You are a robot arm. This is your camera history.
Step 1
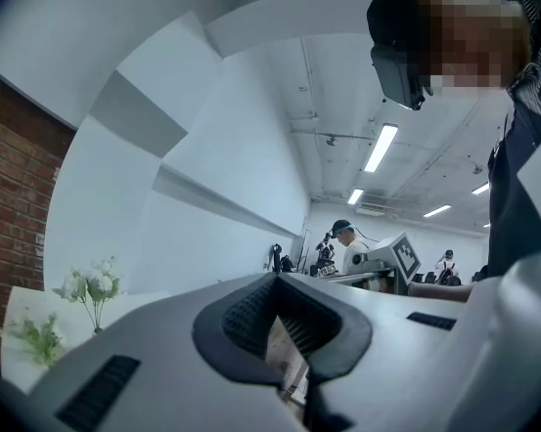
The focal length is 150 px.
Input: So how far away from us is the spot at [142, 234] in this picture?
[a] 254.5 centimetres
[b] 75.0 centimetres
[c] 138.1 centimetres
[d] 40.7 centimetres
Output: b
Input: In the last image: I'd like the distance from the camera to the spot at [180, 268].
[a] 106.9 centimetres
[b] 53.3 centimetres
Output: a
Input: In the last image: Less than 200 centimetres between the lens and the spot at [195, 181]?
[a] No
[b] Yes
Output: b
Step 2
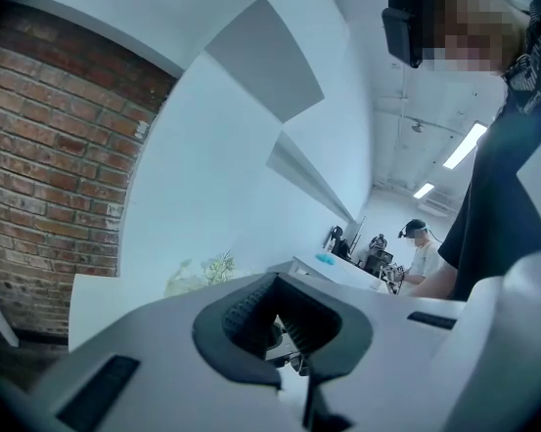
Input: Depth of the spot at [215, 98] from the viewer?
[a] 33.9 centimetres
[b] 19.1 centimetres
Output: a
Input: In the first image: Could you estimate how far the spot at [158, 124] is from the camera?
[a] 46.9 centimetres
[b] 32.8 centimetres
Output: a
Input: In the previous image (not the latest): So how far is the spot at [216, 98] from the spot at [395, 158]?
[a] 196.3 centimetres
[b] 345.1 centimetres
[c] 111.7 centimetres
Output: b
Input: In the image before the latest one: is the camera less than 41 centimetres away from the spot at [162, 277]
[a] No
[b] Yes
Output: a
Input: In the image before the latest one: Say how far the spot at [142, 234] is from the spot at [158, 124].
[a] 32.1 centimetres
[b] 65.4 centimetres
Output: b
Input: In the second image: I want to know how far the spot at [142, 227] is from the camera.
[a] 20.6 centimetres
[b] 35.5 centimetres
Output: b
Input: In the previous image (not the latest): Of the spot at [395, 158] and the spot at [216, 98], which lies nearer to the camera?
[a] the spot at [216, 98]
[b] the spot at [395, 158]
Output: a
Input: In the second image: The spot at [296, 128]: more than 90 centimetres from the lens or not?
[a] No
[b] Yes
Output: a
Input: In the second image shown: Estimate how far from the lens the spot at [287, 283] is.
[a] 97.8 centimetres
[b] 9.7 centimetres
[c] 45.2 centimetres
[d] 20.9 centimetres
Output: b
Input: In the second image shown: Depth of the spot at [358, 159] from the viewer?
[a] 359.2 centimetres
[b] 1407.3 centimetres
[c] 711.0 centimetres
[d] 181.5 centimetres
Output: d
